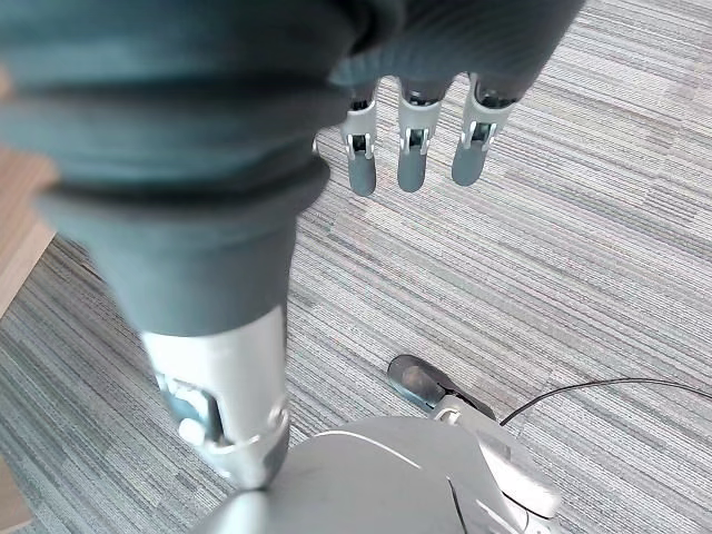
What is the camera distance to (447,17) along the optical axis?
0.211ft

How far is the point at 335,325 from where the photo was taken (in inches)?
24.43

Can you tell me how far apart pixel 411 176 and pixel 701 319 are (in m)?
0.62

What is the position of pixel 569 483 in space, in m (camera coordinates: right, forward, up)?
(0.349, 0.536, -0.304)

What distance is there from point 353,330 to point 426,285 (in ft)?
0.49

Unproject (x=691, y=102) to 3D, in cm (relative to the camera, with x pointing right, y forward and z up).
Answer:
(58.1, 56.8, 29.9)

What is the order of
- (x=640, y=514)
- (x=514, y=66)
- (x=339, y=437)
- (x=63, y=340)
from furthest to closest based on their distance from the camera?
(x=63, y=340)
(x=640, y=514)
(x=339, y=437)
(x=514, y=66)

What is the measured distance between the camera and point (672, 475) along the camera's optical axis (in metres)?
0.49

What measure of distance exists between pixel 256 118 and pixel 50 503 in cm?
109.0

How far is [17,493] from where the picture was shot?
28.82 inches

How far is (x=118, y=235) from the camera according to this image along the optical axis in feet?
0.16

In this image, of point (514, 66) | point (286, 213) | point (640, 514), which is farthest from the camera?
point (640, 514)

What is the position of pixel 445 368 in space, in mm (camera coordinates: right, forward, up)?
(175, 581, -140)

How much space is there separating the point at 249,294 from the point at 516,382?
599 mm

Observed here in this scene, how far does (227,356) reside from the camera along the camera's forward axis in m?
0.06

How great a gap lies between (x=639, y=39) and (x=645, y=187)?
27.5 centimetres

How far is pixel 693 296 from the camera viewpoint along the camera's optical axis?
529 mm

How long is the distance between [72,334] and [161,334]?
882 mm

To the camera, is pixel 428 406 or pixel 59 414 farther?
pixel 59 414

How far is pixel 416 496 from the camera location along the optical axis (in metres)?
0.12

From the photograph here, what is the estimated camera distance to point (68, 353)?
2.496 feet

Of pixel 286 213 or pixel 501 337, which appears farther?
pixel 501 337

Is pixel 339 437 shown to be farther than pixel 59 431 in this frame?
No
